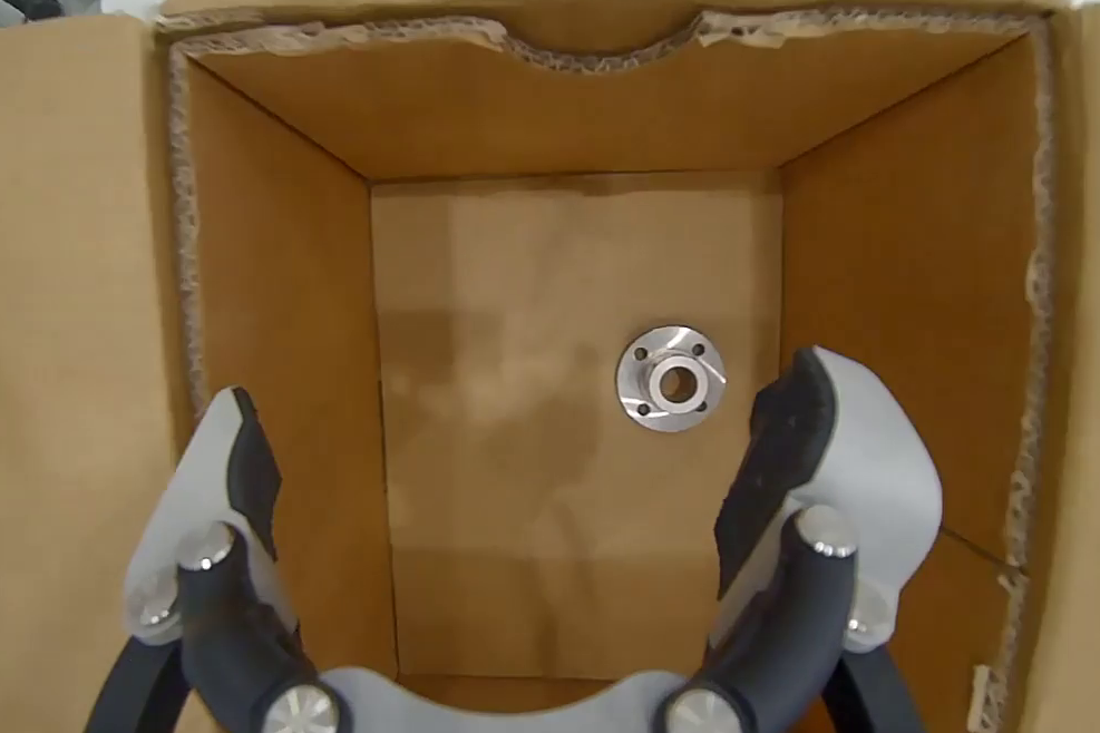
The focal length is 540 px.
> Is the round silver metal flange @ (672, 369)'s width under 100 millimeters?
yes
